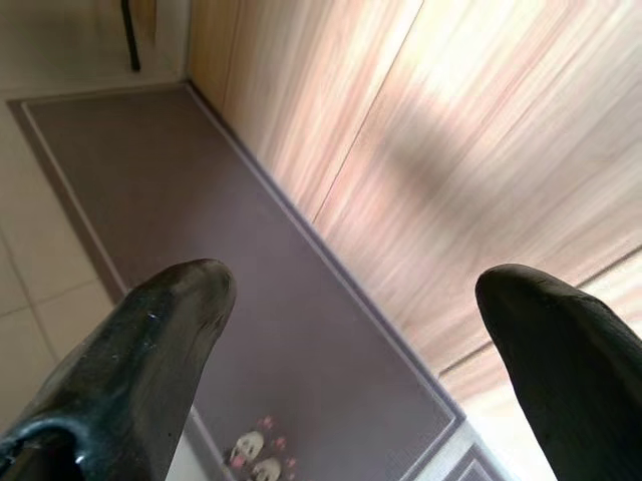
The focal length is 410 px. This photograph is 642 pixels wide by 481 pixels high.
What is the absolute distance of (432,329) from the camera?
2.390 feet

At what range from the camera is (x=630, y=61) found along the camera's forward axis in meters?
0.386

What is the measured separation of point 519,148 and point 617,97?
0.109 metres

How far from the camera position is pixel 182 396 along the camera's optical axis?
7.1 centimetres

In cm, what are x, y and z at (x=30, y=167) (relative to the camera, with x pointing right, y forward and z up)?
(-60.2, 81.9, 14.4)

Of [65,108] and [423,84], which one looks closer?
[423,84]

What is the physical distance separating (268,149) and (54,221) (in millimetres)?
457

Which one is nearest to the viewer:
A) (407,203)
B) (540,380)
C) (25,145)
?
(540,380)

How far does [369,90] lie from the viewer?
638 mm

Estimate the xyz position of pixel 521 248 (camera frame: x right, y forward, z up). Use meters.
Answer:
(0.265, 0.538, -0.014)

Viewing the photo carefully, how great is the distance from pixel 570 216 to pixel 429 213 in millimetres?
204

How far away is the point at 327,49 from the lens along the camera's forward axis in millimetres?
675

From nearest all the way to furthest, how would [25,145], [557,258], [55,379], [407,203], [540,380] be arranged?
[55,379], [540,380], [557,258], [407,203], [25,145]

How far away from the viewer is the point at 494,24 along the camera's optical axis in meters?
0.461

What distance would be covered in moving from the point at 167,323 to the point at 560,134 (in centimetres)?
50.1

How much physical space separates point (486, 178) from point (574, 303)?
50.5 cm

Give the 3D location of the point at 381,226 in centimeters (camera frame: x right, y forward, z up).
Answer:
(10.6, 73.0, 1.9)

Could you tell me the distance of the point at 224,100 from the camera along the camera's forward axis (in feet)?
3.261

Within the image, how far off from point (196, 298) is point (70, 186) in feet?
2.962

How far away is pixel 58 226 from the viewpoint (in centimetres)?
77.4

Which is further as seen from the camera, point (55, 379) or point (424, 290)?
point (424, 290)

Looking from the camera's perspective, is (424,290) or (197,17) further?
(197,17)

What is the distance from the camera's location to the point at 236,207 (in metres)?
0.902
